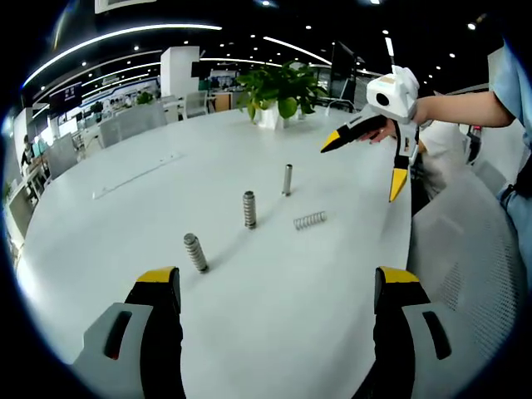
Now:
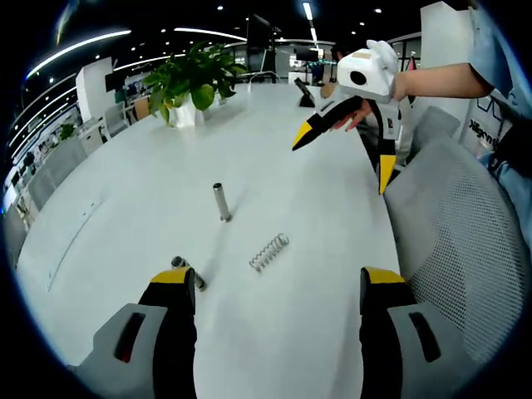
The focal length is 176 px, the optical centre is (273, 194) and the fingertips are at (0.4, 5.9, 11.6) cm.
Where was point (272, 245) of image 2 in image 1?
[314, 217]
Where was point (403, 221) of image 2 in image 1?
[425, 241]
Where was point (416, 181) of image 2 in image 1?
[440, 209]
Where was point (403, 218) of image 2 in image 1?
[426, 238]
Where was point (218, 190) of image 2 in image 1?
[288, 169]
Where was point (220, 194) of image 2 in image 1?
[289, 173]
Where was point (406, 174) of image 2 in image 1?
[433, 203]
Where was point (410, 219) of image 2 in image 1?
[432, 242]
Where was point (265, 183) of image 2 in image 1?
[322, 181]
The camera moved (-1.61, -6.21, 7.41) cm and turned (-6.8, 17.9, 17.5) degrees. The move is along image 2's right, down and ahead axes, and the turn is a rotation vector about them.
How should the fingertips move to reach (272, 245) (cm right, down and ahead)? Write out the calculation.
Match in image 1: (314, 217)
Lens distortion: small
Corrected for the turn = (314, 217) rotated by (6.8, -17.9, -17.5) degrees = (261, 191)
Parallax in y = 191 - 245 = -54 px
Pixels from centre = 191 - 194 = -3 px
Depth = (focal length * move down - pixels from centre * move ahead) / parallax = (176 * (-6.21) - (-3) * 7.41) / (-54) = (-1092.96 - (-22.23)) / (-54) = -1070.73 / (-54) = 19.8 cm
Right of the camera ≈ -0.1 cm
Down from the camera ≈ 5.9 cm
Offset = (right, down, depth) - fingertips = (-0.1, 5.9, 19.8) - (0.4, 5.9, 11.6) = (-0.5, 0.0, 8.2) cm
Between the fingers? no
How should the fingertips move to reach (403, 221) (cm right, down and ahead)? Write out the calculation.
Match in image 1: (425, 241)
Lens distortion: too large to triangulate
Depth by eye ≈ 21.3 cm
Right of the camera ≈ 19.8 cm
Down from the camera ≈ 4.2 cm
Offset = (right, down, depth) - fingertips = (19.8, 4.2, 21.3) - (0.4, 5.9, 11.6) = (19.4, -1.7, 9.7) cm
Between the fingers? no
